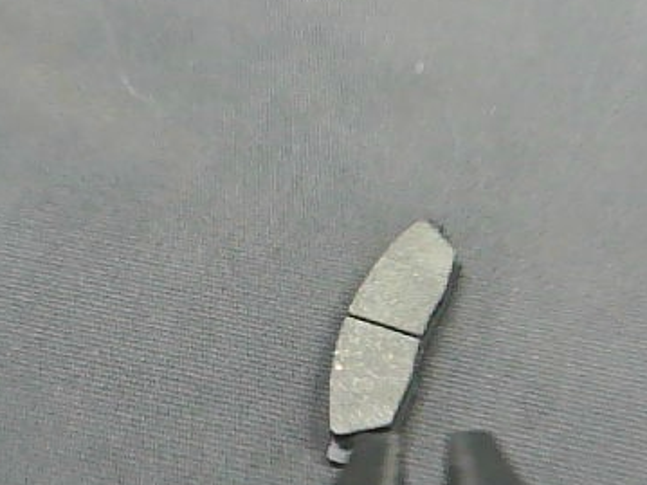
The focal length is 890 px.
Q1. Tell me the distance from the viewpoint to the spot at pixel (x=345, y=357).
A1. 14.1 in

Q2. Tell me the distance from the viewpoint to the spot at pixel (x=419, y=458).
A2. 13.5 in

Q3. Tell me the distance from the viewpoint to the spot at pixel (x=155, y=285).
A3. 15.6 in

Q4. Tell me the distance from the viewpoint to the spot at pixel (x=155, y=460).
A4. 13.9 in

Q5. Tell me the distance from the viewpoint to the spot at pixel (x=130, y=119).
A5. 17.7 in

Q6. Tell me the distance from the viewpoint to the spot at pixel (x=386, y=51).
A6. 18.3 in

